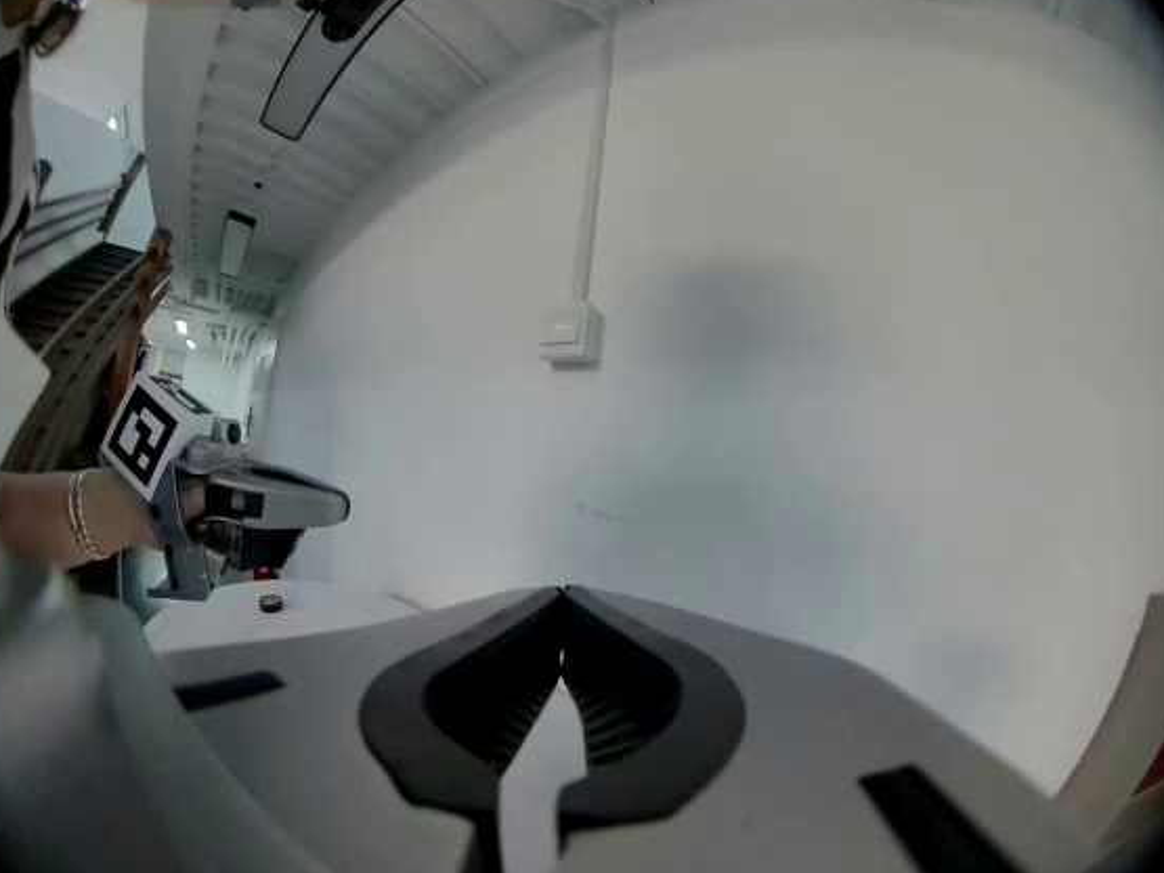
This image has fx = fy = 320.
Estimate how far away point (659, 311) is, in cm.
43.2
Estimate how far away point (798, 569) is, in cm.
30.6
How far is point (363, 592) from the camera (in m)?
0.651
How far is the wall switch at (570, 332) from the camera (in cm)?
50.2
